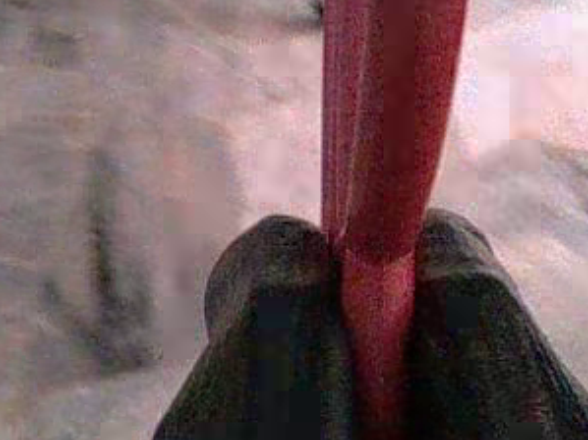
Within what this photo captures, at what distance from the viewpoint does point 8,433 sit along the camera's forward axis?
2.477 feet

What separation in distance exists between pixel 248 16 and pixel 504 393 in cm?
93.0

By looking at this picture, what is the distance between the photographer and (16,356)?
789mm

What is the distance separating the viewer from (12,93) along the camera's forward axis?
34.58 inches

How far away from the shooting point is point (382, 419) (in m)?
0.069

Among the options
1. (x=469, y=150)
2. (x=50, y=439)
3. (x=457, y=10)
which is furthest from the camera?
(x=469, y=150)

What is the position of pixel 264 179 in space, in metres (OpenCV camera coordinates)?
(-0.032, -0.045, 0.871)

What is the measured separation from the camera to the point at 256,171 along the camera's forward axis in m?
0.873

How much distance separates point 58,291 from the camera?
81.1 cm

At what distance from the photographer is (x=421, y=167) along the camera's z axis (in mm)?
64

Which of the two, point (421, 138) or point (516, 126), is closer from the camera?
point (421, 138)

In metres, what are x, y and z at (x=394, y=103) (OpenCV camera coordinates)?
(0.008, -0.009, 0.061)

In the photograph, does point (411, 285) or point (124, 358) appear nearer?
point (411, 285)

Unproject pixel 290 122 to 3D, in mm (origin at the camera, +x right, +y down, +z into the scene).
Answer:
(-4, -110, 901)

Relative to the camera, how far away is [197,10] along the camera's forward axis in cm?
94.8

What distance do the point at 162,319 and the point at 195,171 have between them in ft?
0.541

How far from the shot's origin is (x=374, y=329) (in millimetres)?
69

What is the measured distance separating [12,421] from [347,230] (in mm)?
765

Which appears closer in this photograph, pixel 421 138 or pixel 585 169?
pixel 421 138

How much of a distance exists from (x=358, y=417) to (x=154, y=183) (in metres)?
0.804

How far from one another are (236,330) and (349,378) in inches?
0.40

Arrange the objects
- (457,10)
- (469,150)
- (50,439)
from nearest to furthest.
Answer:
1. (457,10)
2. (50,439)
3. (469,150)

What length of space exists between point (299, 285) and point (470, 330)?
0.049ft
